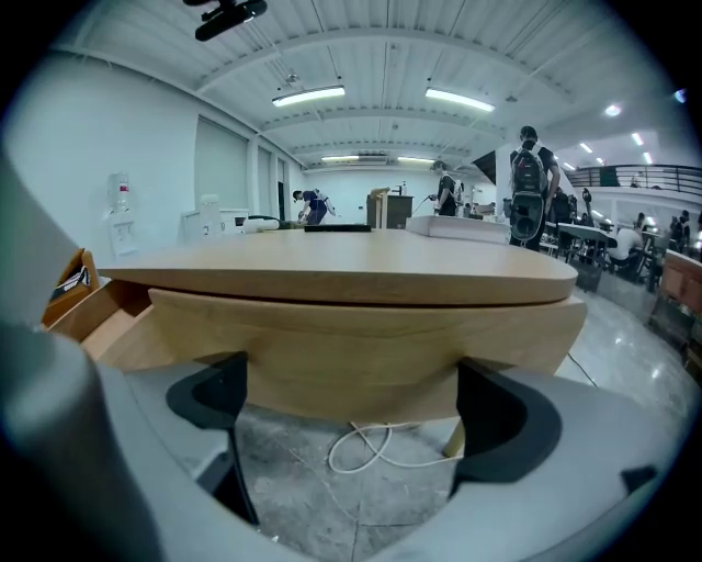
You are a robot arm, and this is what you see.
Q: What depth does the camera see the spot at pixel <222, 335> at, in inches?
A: 3.7 inches
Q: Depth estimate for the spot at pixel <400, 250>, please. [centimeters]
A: 13.3 centimeters
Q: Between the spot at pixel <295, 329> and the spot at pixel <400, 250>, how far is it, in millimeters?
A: 102 millimeters
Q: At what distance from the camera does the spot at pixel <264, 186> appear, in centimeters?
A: 382.5 centimeters
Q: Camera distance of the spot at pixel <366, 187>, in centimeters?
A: 527.3 centimeters
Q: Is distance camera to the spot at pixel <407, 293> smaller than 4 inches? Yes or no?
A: yes
